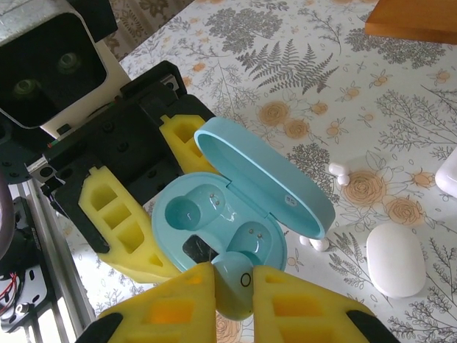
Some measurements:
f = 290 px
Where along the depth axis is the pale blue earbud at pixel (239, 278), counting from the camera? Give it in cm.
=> About 8.6cm from the camera.
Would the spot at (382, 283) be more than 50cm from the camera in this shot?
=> no
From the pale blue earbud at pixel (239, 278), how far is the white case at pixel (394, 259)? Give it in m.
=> 0.196m
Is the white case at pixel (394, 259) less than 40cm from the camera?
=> yes
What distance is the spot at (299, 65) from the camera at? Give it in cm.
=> Somewhere near 40.1cm.
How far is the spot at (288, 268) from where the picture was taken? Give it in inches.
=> Estimated at 11.0in.
